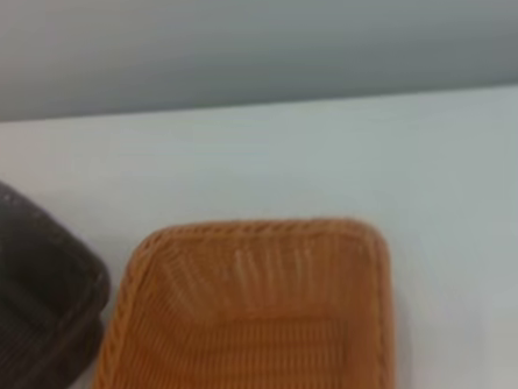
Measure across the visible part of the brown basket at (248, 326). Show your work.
Physical size ~ 20.0 cm
Edges: (110, 326), (391, 326)
Size in the image = 391 - 110 = 281 px
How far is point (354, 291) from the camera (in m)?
0.555
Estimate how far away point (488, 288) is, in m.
0.589
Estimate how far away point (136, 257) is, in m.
0.547
